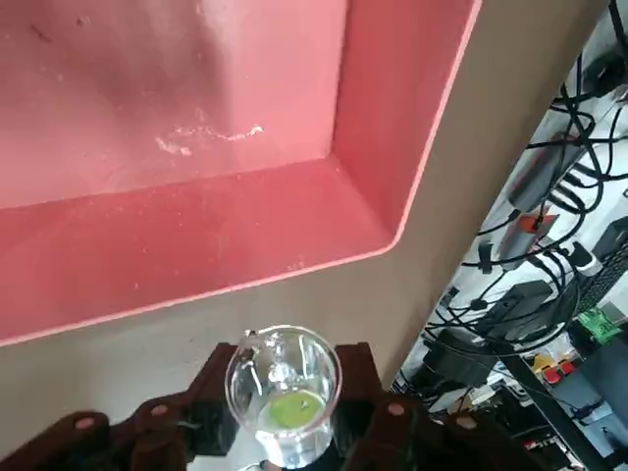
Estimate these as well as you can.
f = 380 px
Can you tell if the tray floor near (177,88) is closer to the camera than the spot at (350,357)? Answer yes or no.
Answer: no
